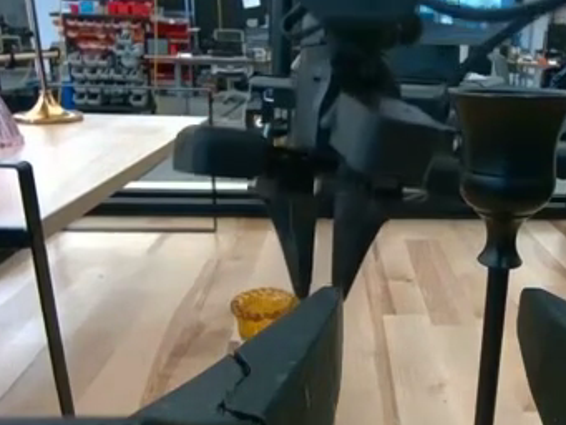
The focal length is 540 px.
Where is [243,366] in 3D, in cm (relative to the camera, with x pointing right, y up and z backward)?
(-0.5, -2.0, -7.3)

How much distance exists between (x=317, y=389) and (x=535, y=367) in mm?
40

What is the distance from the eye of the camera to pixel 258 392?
0.216ft

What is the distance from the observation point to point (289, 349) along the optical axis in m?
0.08

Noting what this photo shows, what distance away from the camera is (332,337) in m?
0.09

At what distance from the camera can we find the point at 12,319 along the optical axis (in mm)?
545

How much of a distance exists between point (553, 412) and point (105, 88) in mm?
3798

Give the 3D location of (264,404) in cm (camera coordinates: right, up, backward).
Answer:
(-0.2, -2.2, -6.3)

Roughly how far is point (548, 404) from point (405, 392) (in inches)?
13.66

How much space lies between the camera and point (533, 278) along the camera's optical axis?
55.9cm

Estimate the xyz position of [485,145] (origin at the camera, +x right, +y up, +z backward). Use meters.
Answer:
(0.049, 0.017, -0.125)

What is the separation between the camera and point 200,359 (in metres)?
0.47

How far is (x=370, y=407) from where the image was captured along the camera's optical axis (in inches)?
15.60

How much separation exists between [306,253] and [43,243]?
0.14 metres

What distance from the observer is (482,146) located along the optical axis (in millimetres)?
126

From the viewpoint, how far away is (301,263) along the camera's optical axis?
1.068 ft
